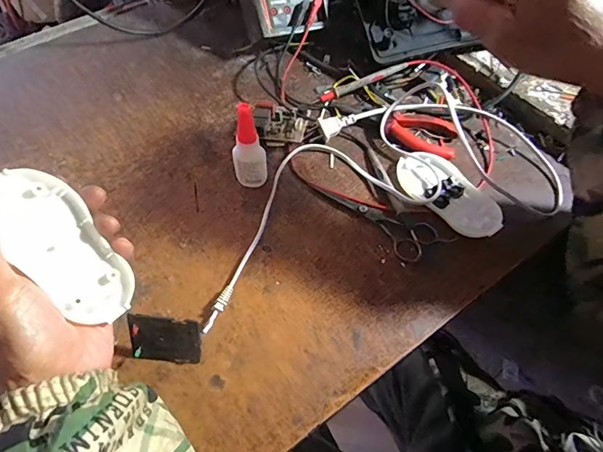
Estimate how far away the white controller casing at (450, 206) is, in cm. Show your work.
Edge pixels: (400, 156), (498, 231)
Actual size parallel to the image plane ≈ 12.9 cm
Size in the image = √((498 - 400)² + (231 - 156)²) = 123 px
Focal length ≈ 410 px
Depth = focal length · actual size / size in the image = 410 · 12.9 / 123 = 43.0 cm
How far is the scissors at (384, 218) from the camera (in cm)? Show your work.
Edge pixels: (311, 188), (458, 237)
Actual size parallel to the image plane ≈ 15.7 cm
Size in the image = √((458 - 311)² + (237 - 188)²) = 155 px
Depth = focal length · actual size / size in the image = 410 · 15.7 / 155 = 41.5 cm
